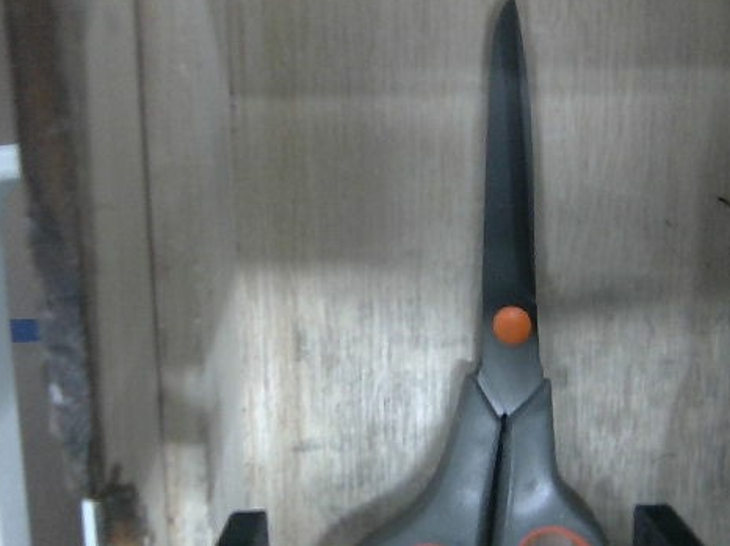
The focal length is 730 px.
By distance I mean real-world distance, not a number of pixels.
The spot at (386,161) lies at a distance from the spot at (33,158) of about 8.8 centimeters.
Measured from the camera, the spot at (450,113) is 18.4 centimeters away.
In camera coordinates, the spot at (625,3) has a depth of 17.8 centimeters.
Depth comparison of the spot at (274,33) and the spot at (176,47): the farther is the spot at (274,33).
In this image, the depth of the spot at (33,158) is roughly 12.3 centimeters.
The estimated distance from the spot at (274,33) to the spot at (176,47) is 4.0 centimeters.
The distance from the camera to the spot at (221,492) comes out to 17.7 centimeters.
From the lens, the spot at (386,161) is about 18.6 centimeters away.
